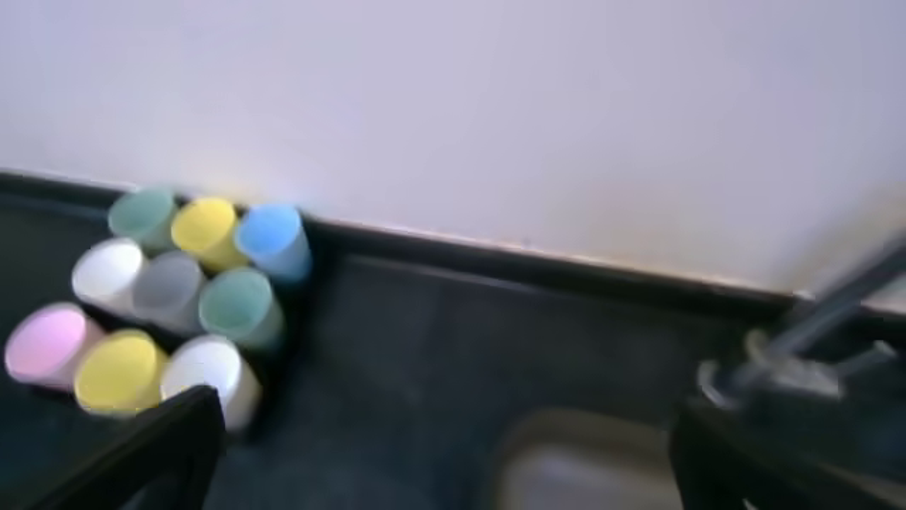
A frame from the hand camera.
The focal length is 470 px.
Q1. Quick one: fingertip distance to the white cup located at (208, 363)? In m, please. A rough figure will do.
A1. About 0.42 m.

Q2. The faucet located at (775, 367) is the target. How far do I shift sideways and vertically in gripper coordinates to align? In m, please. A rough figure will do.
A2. 0.29 m right; 0.21 m down.

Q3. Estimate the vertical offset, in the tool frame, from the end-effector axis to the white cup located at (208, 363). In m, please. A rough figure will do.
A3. 0.22 m down.

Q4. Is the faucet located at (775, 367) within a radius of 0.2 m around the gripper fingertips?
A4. no

